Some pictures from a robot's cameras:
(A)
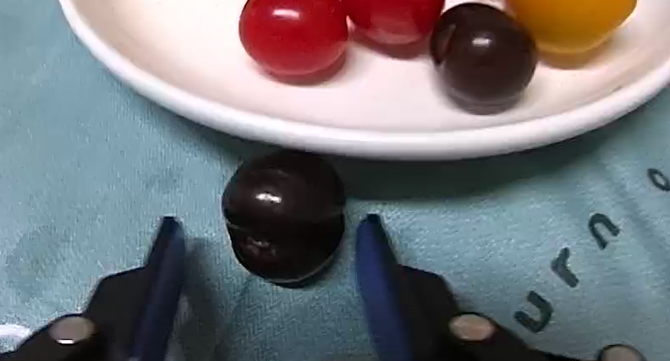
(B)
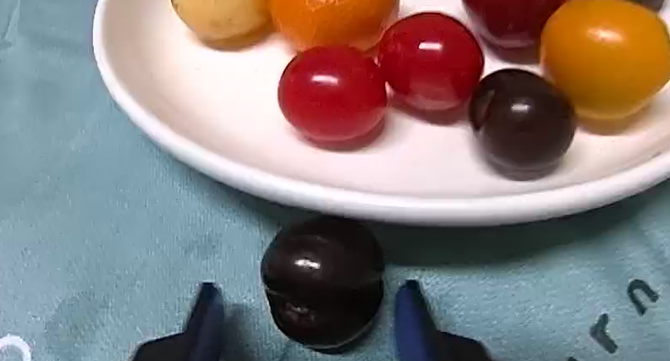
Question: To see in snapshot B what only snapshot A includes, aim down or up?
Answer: down

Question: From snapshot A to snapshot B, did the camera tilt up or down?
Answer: up

